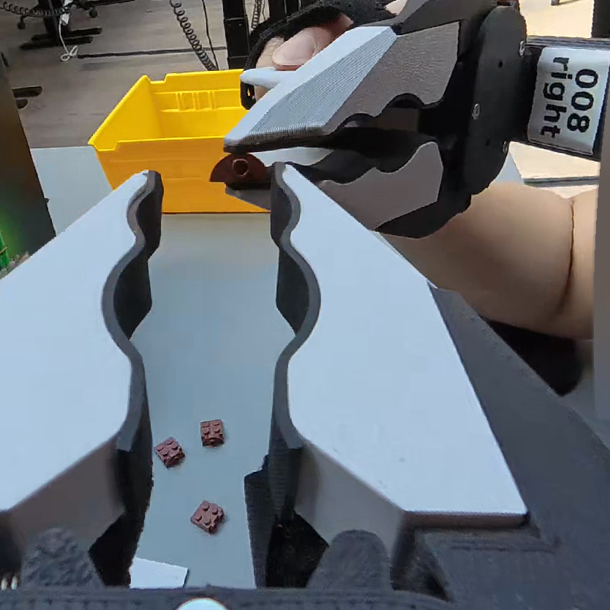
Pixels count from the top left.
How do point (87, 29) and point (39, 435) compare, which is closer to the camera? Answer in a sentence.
Of point (87, 29) and point (39, 435), the lower depth value goes to point (39, 435).
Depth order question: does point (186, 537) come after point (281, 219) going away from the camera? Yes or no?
Yes.
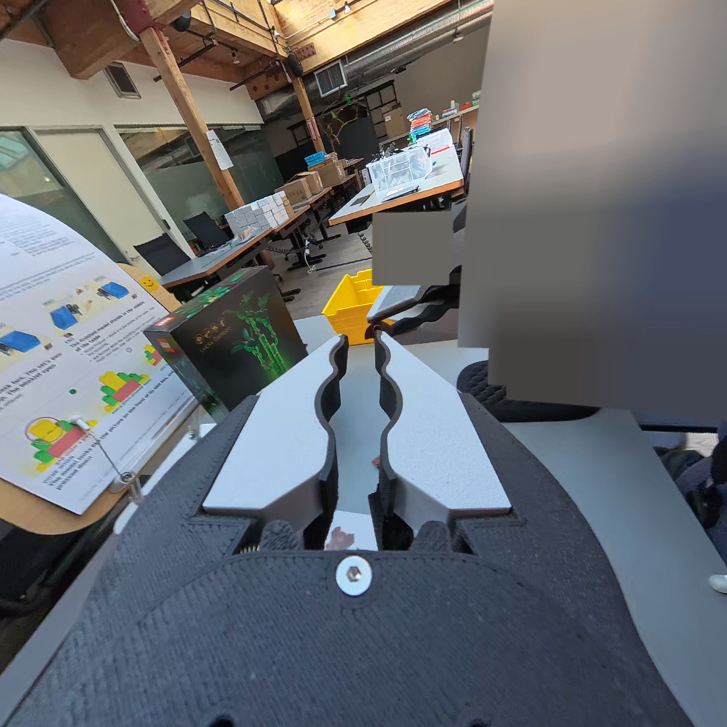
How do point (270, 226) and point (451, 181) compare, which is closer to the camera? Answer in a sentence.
Of point (270, 226) and point (451, 181), the lower depth value goes to point (451, 181).
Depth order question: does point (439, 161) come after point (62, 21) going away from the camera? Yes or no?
No.
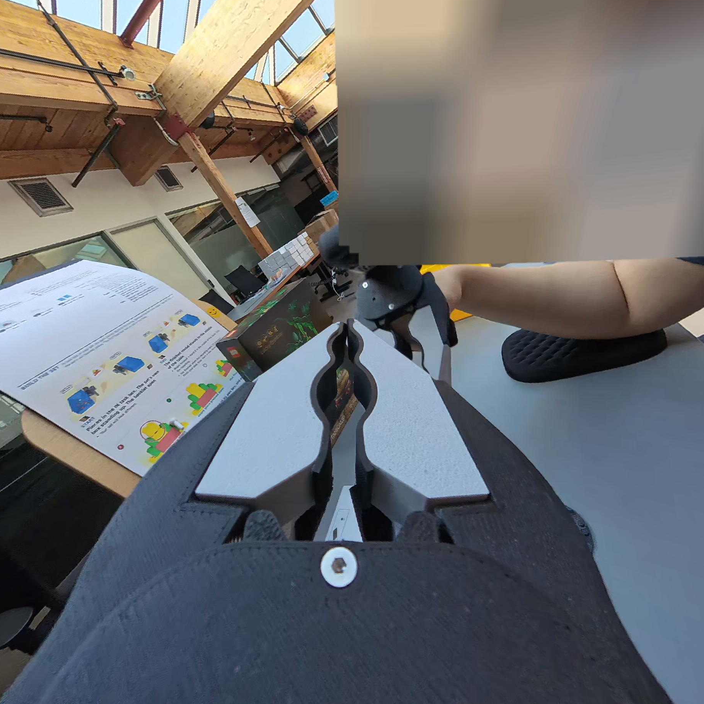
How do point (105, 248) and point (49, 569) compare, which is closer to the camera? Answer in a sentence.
Of point (105, 248) and point (49, 569), the lower depth value goes to point (49, 569).
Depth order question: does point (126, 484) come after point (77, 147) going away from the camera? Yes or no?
No.
